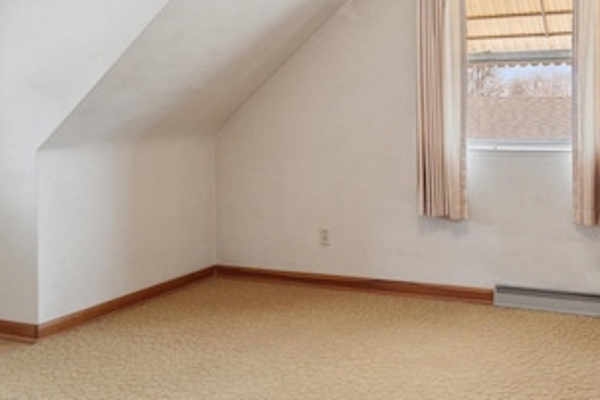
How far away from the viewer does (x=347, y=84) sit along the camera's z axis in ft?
15.1

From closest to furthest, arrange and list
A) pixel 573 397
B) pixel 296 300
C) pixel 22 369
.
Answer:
pixel 573 397
pixel 22 369
pixel 296 300

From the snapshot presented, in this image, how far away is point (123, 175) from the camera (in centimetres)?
445

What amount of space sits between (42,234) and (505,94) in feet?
9.28

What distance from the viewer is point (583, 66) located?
371 centimetres

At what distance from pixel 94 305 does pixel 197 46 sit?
1.66 metres

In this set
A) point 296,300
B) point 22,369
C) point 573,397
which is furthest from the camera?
point 296,300

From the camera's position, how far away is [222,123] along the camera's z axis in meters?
5.14

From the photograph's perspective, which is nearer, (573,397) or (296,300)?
(573,397)

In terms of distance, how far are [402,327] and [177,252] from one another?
1.81m

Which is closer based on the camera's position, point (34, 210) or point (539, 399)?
point (539, 399)

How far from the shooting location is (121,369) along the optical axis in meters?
3.50

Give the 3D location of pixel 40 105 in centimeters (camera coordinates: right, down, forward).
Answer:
(-137, -52, 391)

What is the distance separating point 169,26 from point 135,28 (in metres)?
0.17

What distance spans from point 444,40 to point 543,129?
84cm

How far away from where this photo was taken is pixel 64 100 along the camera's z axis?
3.82 meters

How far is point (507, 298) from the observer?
410cm

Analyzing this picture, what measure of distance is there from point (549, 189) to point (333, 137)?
60.2 inches

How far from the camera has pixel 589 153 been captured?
3.72 metres

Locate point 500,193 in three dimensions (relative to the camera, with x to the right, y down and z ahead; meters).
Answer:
(1.27, -0.04, 4.14)

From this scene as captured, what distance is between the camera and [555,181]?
396cm

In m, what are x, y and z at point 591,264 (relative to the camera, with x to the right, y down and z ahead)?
(1.76, 0.40, 3.87)

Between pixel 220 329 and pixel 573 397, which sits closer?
pixel 573 397
